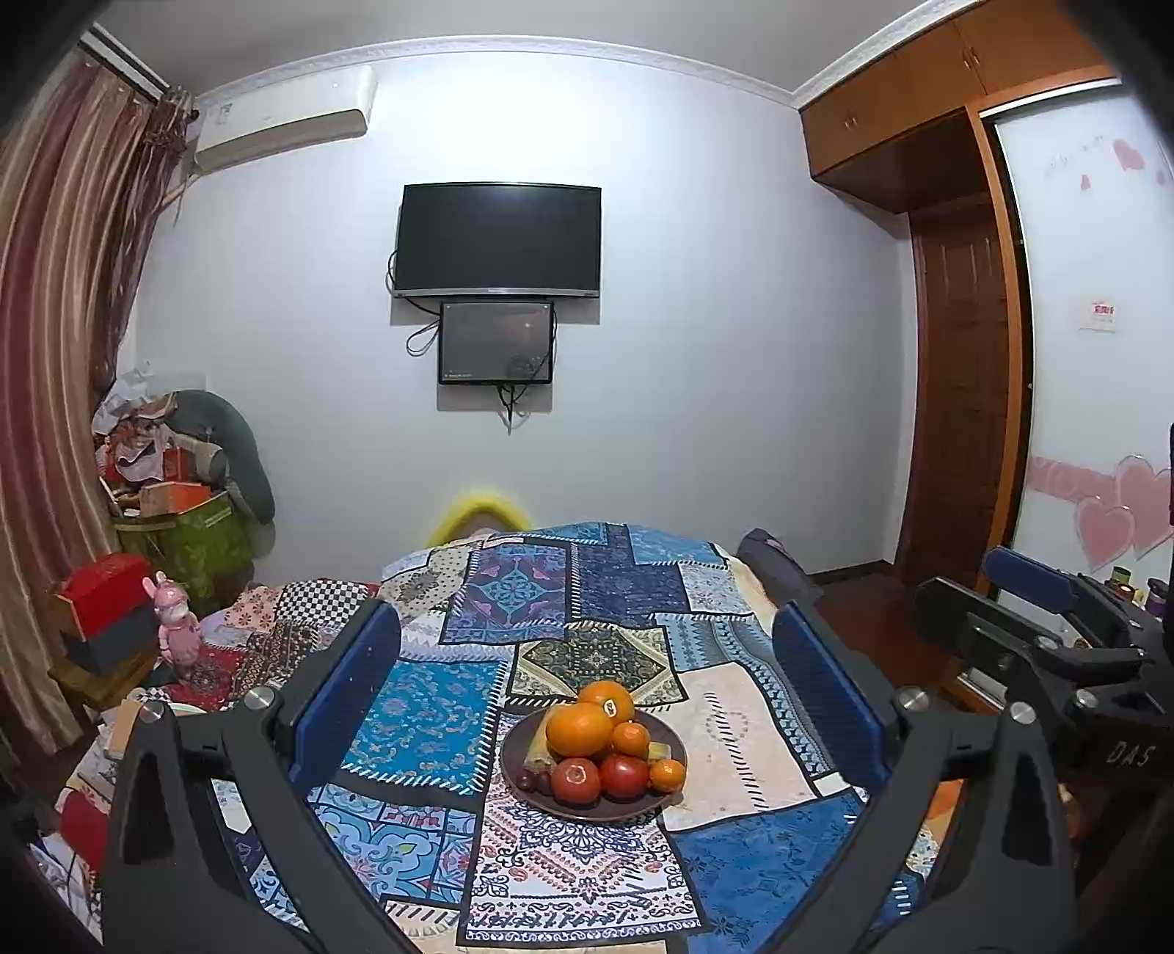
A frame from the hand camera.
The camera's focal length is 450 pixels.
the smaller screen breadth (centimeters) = 40
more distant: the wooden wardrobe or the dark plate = wooden wardrobe
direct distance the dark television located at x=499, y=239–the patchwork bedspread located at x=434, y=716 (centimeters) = 146
